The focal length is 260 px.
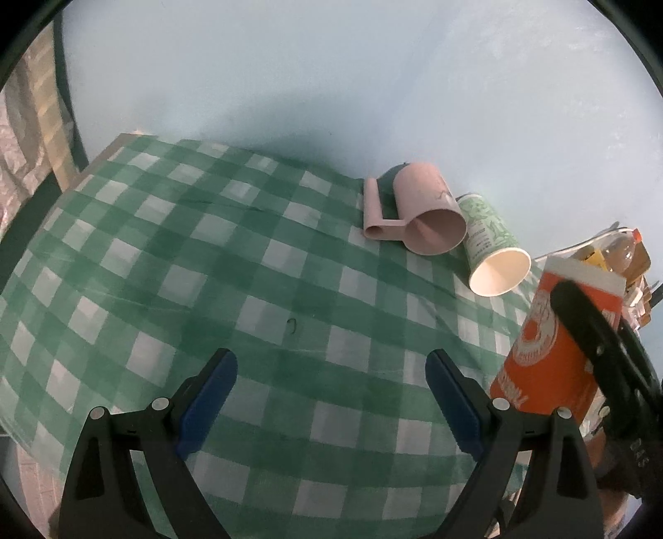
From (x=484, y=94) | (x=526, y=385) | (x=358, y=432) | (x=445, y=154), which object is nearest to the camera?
(x=526, y=385)

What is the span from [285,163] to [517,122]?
0.305 metres

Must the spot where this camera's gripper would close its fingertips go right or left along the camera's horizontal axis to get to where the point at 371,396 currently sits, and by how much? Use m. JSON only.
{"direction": "right", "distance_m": 0.033}

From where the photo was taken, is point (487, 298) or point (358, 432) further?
point (487, 298)

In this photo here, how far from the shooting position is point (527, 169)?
0.260 m

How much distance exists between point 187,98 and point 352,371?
0.351 metres

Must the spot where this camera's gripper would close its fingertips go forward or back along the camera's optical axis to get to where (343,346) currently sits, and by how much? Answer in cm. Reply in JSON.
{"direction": "forward", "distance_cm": 6.5}

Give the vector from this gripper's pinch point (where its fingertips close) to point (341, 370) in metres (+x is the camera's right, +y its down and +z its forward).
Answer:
(0.009, 0.034, 0.054)

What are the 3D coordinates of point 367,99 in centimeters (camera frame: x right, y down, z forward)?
(4.2, -19.8, 22.8)

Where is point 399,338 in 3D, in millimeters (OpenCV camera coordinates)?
(62, 52, 216)

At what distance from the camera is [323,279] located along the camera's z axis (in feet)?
0.725

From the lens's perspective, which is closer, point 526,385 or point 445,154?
point 526,385

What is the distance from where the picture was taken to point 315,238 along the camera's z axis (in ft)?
0.791

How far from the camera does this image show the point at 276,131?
26.8 centimetres

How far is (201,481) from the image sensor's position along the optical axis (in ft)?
0.361

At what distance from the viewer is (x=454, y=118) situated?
0.756ft

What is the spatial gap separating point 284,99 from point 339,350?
268 mm

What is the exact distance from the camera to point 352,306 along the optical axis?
8.53 inches

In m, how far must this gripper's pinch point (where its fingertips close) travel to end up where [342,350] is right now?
0.066

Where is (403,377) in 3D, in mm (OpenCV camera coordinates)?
(62, 82, 198)

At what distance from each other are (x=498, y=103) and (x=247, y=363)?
1.218 feet

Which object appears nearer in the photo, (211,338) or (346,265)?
(211,338)

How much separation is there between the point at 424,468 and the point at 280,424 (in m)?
0.128

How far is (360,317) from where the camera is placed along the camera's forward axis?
0.214 m

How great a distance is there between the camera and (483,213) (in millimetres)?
279

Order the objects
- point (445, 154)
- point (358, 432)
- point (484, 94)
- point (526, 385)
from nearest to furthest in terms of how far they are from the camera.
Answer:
point (526, 385) < point (358, 432) < point (484, 94) < point (445, 154)

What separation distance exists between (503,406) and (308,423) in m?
0.131
